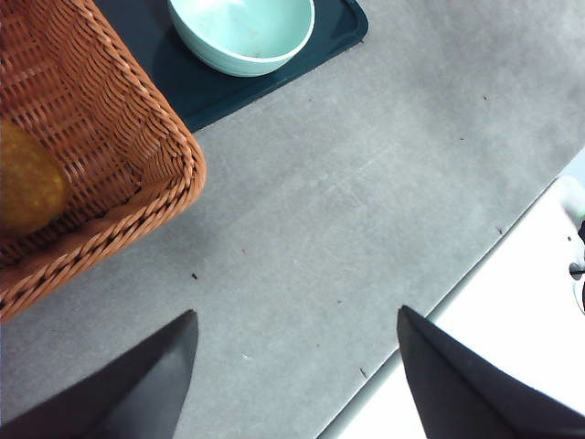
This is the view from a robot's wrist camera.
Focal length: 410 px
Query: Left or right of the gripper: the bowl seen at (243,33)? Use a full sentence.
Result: The bowl lies to the gripper's left.
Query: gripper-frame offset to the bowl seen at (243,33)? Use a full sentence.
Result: The fingertips will meet the bowl seen at (243,33) after a gripper-frame move of 5.2 cm left, 9.8 cm up and 31.5 cm forward.
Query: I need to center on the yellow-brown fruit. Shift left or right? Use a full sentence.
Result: The yellow-brown fruit lies to the gripper's left.
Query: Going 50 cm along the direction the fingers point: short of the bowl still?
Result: no
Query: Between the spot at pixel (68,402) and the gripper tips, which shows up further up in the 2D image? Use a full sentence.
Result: In the 2D image, the gripper tips appear further up.
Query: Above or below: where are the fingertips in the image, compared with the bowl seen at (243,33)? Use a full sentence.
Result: In the image, the fingertips are below the bowl seen at (243,33).
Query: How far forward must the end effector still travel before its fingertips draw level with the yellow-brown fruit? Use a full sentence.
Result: Looking down the gripper's axis, the fingertips are behind the yellow-brown fruit by 12.4 cm.
